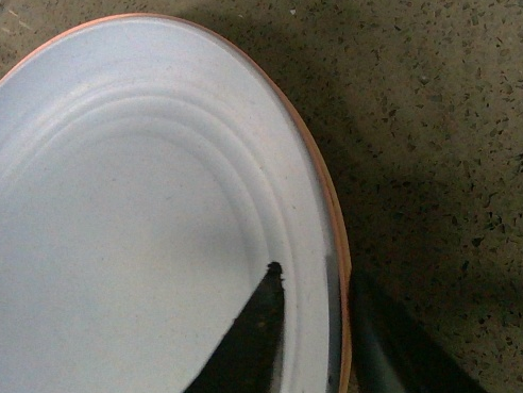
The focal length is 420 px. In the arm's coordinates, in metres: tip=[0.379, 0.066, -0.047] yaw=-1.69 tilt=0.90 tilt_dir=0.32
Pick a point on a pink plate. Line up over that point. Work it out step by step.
Pink plate: pixel (327, 192)
Going straight down, the gripper lands at: (311, 282)
Offset right in the picture ≈ 0.003 m
Offset up in the picture ≈ 0.024 m
Picture right, in the arm's axes = (cos(yaw), sin(yaw)) = (cos(-1.69), sin(-1.69)) = (-0.119, -0.993)
Picture up, in the arm's axes = (-sin(yaw), cos(yaw)) = (0.993, -0.119)
Move = offset right × picture right + offset up × picture up = 0.003 × (-0.119, -0.993) + 0.024 × (0.993, -0.119) = (0.023, -0.006) m
New position = tip + move = (0.379, 0.066) + (0.023, -0.006) = (0.402, 0.060) m
Distance to move = √(0.023² + (-0.006)²) = 0.024 m
Lined up before moving (within 0.02 m)? 0.024 ≥ 0.02, so no
